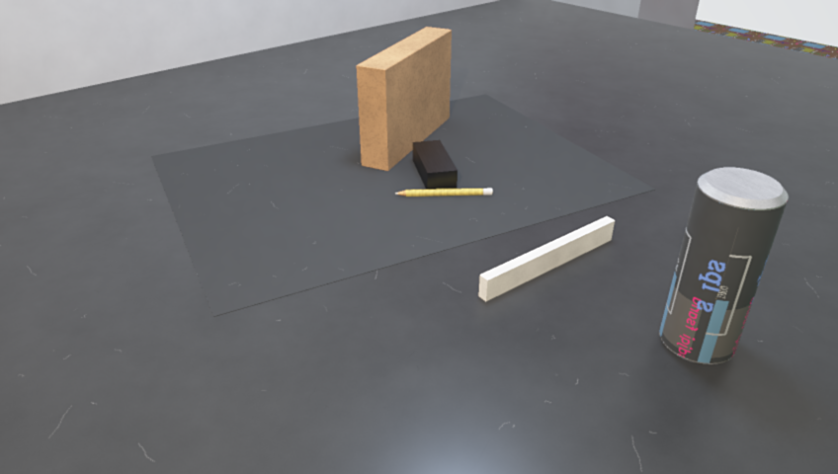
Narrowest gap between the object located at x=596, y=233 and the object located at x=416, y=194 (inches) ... 4.8
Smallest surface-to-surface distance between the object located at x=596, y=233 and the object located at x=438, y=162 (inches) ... 6.1
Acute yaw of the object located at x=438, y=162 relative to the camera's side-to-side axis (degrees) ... 78
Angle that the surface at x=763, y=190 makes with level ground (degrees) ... 0
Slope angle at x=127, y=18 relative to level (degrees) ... 90
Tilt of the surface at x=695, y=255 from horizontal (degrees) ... 90
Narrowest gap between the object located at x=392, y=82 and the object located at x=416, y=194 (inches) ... 2.3
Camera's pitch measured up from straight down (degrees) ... 58
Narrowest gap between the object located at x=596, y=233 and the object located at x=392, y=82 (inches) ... 9.2
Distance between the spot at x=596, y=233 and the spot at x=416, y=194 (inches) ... 7.5
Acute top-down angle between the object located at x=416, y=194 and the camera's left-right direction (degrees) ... 2
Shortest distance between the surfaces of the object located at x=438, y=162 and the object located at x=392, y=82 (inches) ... 0.5
